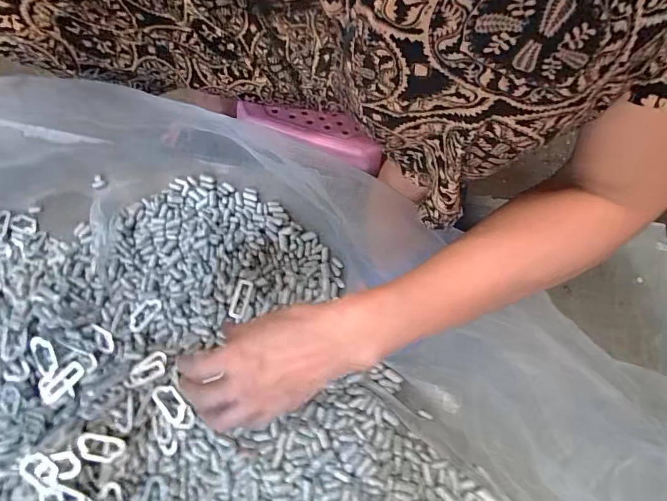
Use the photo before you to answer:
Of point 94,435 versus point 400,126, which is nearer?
point 400,126

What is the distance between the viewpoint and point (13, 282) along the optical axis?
45.2 centimetres

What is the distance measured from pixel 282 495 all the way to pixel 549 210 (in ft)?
1.09

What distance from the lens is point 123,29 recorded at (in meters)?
0.35

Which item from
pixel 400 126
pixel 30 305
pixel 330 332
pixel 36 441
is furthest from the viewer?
pixel 30 305

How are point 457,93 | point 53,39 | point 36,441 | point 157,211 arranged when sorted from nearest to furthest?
point 457,93 < point 53,39 < point 36,441 < point 157,211

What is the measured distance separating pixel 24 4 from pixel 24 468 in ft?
1.26

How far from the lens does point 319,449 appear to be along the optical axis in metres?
0.39

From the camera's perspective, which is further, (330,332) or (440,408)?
(440,408)

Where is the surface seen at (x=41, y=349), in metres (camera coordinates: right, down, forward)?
(-0.283, 0.095, 0.395)

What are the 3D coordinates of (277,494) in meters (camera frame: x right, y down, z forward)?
(-0.052, 0.222, 0.386)

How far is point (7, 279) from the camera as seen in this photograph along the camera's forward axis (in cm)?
45.2

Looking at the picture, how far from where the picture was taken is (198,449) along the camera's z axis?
15.29 inches

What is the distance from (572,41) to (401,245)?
30.9 centimetres

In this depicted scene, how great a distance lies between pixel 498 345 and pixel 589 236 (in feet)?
0.59

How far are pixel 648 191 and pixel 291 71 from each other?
1.121ft

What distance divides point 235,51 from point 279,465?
401mm

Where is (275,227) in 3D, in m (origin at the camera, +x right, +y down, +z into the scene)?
(-0.069, -0.028, 0.484)

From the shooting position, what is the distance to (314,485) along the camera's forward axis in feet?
1.23

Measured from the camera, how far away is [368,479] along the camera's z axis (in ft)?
1.24

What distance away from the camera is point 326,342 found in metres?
0.29

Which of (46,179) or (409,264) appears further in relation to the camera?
(46,179)

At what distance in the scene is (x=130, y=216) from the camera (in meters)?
0.49
